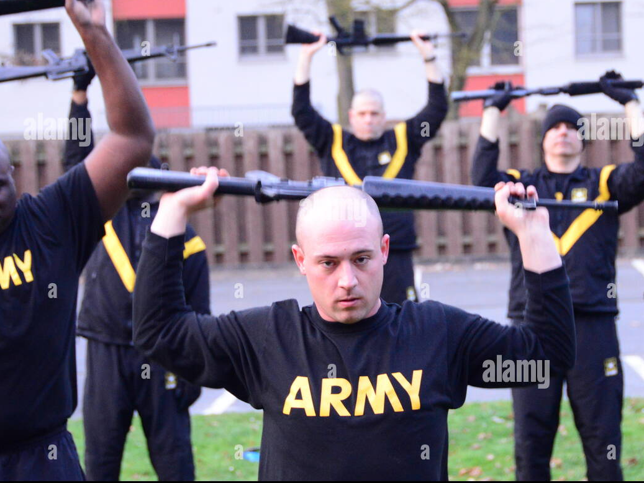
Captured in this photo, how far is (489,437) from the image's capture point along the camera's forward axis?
286 inches

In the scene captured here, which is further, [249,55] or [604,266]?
[249,55]

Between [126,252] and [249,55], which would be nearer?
[126,252]

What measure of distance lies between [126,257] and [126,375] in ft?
2.26

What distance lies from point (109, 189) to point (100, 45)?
62cm

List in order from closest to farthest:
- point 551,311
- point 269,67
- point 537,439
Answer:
point 551,311
point 537,439
point 269,67

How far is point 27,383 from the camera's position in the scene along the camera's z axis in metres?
3.70

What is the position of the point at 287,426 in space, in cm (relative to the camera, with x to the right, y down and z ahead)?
(-11, 57, 294)

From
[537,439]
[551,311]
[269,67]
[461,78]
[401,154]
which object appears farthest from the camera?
[269,67]

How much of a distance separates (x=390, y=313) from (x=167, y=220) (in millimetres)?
764

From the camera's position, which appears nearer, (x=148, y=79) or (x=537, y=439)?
(x=537, y=439)

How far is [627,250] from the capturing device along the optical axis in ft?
53.5

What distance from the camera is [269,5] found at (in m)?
24.4

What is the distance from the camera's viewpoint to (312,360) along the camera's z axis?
297 centimetres

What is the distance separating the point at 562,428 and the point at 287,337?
16.9 feet

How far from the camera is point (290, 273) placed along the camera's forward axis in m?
16.2

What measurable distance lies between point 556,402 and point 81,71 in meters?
3.43

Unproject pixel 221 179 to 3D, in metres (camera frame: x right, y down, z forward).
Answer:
(-0.31, -0.20, 3.00)

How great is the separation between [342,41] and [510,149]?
359 inches

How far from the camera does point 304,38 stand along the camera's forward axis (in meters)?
7.49

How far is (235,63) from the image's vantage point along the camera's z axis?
3054cm

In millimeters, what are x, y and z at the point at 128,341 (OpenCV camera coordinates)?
(-1103, 569, 5487)

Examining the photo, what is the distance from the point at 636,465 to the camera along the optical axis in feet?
21.3
